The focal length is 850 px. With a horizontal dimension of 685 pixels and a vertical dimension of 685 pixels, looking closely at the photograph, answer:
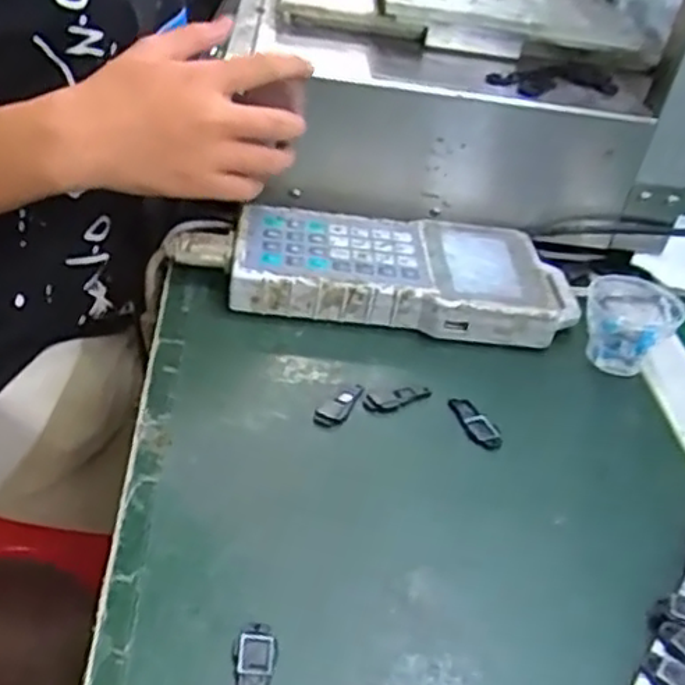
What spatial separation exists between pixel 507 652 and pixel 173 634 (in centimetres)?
13.7

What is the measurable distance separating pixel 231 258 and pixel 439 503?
0.659ft

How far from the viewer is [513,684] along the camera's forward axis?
0.339 meters

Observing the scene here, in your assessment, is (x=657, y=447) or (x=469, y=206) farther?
(x=469, y=206)

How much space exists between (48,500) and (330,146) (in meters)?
0.375

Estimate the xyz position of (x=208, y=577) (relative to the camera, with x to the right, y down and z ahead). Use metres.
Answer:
(-0.057, 0.100, 0.360)

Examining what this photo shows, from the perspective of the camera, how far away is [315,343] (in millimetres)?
506

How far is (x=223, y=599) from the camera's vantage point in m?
0.352

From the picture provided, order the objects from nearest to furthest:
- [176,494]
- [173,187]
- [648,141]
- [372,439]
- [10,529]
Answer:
1. [176,494]
2. [372,439]
3. [173,187]
4. [648,141]
5. [10,529]

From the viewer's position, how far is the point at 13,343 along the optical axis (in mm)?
632

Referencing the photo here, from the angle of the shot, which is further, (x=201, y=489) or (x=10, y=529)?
(x=10, y=529)

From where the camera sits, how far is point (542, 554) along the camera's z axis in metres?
0.398

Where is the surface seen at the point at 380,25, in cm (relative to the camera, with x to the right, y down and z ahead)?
(2.7, -22.4, 60.8)

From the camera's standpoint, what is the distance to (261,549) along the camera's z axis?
377 mm

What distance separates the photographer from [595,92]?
0.585 meters

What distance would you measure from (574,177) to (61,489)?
0.463m

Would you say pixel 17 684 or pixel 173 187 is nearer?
pixel 173 187

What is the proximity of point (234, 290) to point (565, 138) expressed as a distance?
0.812 feet

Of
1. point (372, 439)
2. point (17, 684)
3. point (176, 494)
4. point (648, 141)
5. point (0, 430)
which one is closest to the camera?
point (176, 494)

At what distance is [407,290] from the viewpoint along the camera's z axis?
51.6 cm

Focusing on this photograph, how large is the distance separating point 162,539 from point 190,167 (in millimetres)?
238

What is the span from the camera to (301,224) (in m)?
0.556

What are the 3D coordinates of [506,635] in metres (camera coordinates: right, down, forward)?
(0.069, 0.124, 0.358)
